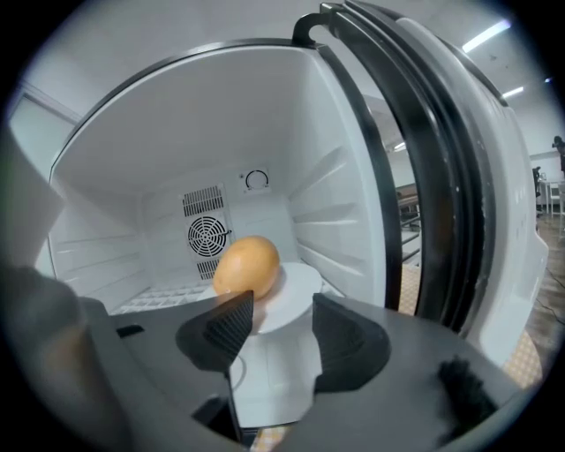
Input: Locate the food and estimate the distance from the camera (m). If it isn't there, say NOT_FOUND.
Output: column 247, row 264, 0.120m
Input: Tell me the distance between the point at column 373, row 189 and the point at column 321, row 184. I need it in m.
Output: 0.052m
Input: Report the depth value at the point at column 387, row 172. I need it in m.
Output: 0.071m
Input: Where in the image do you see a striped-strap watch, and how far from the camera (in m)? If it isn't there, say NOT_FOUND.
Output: NOT_FOUND
